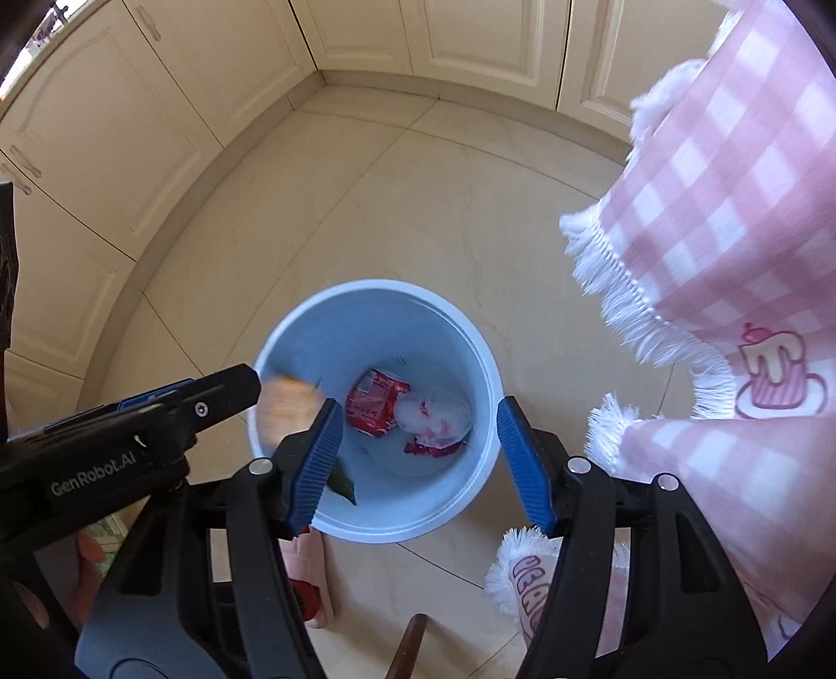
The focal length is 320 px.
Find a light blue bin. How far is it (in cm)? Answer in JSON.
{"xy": [293, 335], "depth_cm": 31.4}
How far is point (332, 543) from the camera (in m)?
0.46
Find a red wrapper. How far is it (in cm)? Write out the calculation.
Location: (376, 400)
Edges: (349, 392), (394, 411)
Size in the image = √((394 - 349)² + (411 - 392)²) = 49 px
Real size ≈ 7.5 cm
Distance from the camera = focal length · real size / size in the image = 320 · 7.5 / 49 = 49.0 cm
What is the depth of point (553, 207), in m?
0.61
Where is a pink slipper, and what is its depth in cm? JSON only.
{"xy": [309, 575], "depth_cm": 39.9}
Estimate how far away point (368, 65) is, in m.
0.74
